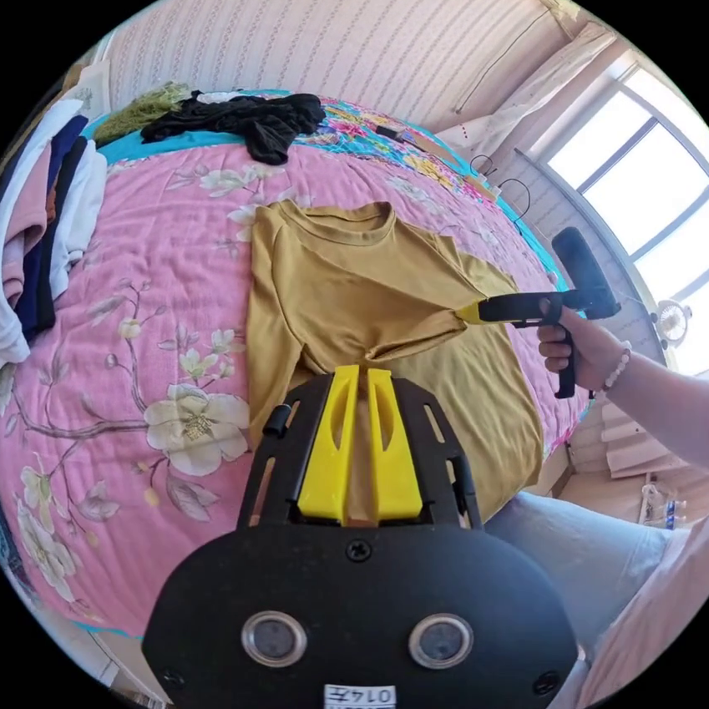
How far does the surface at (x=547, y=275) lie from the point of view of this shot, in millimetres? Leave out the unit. 846
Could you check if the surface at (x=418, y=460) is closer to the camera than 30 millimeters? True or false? false
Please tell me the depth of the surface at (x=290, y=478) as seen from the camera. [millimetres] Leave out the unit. 66
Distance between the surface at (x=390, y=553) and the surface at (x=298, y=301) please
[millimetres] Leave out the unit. 309
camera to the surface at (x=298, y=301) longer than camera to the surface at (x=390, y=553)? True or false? true
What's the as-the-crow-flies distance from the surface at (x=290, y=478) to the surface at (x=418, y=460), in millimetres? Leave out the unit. 43
